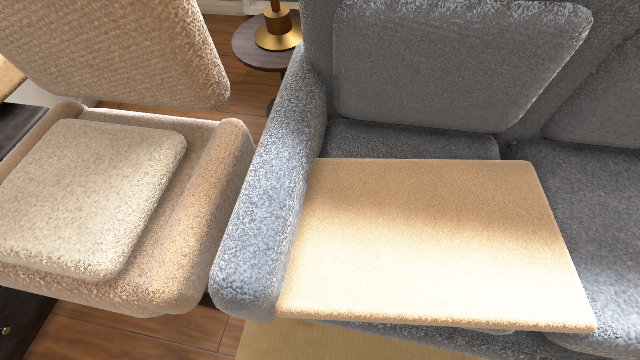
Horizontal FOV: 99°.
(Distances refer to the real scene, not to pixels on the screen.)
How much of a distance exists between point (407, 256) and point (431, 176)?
24.9cm

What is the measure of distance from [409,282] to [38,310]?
1.512 metres

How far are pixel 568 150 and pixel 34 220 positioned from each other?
155.1cm

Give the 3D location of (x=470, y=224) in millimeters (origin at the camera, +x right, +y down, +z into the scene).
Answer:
(387, 115, 708)

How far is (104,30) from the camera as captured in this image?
0.683 metres

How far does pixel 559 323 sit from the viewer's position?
589 millimetres

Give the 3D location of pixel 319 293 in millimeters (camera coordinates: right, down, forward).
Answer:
(-1, 265, 642)

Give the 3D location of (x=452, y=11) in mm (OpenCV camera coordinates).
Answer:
(289, -368, 600)

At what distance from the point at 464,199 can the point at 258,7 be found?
2.190 metres

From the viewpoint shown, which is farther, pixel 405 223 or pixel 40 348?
pixel 40 348

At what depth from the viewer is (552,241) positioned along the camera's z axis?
67.5 centimetres

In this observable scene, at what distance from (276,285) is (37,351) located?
129.4cm

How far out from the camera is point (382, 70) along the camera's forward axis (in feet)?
2.406

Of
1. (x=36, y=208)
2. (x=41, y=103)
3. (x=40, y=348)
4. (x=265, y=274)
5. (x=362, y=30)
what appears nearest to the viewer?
(x=265, y=274)

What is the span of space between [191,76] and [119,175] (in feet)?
1.163

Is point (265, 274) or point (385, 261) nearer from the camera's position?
point (265, 274)

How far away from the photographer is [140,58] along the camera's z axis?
2.428 ft

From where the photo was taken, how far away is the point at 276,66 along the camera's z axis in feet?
3.964

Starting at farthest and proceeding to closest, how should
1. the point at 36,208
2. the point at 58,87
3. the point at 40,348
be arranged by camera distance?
1. the point at 40,348
2. the point at 58,87
3. the point at 36,208

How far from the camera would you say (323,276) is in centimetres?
66.1

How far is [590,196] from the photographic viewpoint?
772 millimetres

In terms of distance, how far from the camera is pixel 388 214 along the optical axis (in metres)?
0.734
